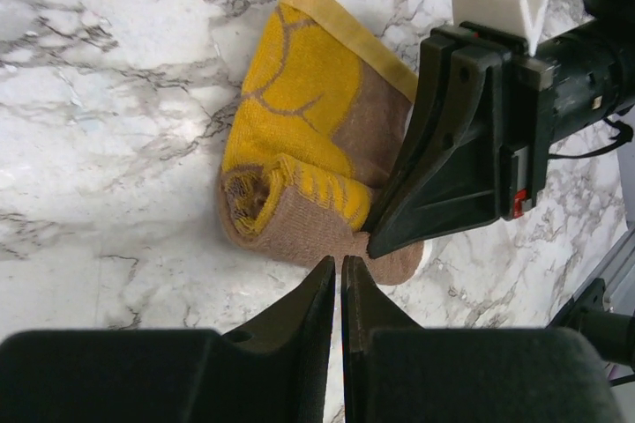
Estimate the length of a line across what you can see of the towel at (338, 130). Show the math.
True size ~ 14.6 cm
Edge pixels: (308, 267), (362, 26)
Size in the image = sqrt((362 - 308)**2 + (267 - 26)**2) = 247 px
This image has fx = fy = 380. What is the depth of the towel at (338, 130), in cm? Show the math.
Distance = focal length * true size / size in the image = 380 * 14.6 / 247 = 22.5 cm
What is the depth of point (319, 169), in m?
0.200
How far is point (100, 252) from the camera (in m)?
0.174
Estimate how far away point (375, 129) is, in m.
0.256
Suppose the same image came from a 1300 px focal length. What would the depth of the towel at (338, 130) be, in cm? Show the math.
Distance = focal length * true size / size in the image = 1300 * 14.6 / 247 = 76.8 cm
